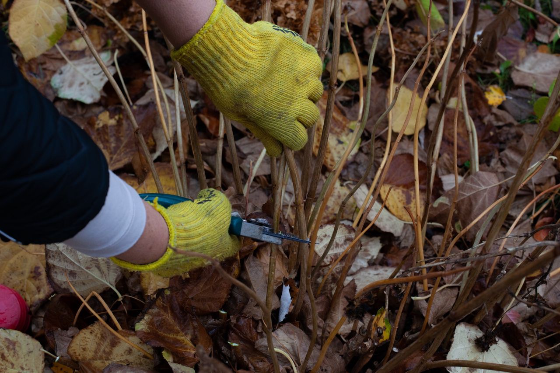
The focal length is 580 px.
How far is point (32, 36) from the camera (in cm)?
95.5
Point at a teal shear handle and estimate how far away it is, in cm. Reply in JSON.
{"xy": [178, 200], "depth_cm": 70.3}
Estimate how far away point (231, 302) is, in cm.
74.7
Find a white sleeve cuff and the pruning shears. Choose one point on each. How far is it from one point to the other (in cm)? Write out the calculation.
White sleeve cuff: pixel (113, 222), depth ~ 56.1 cm
Pruning shears: pixel (236, 223), depth ~ 68.5 cm
Gap in the image plane ~ 10.9 cm
Depth gap = 68.5 - 56.1 = 12.4 cm
Total distance = sqrt(gap in the image plane**2 + depth gap**2) = sqrt(10.9**2 + 12.4**2) = 16.5 cm
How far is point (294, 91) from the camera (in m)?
0.674
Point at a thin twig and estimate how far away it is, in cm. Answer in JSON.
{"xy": [158, 106], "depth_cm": 77.1}
